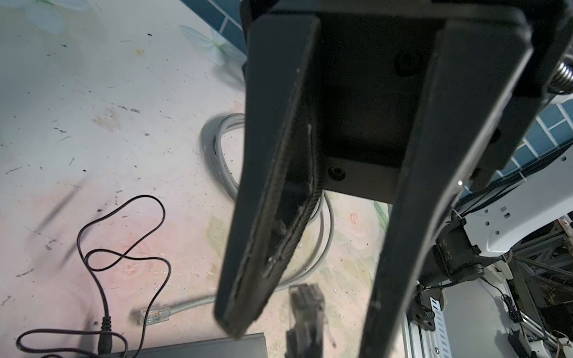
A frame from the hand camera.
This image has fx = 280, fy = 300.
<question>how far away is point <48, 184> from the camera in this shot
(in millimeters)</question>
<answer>256</answer>
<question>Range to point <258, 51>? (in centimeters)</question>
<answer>7.3</answer>
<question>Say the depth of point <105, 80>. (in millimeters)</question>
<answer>348</answer>
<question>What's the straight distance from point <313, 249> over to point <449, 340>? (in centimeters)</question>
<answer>34.8</answer>
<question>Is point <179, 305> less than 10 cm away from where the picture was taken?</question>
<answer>no</answer>
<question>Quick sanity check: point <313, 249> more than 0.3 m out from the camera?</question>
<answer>yes</answer>
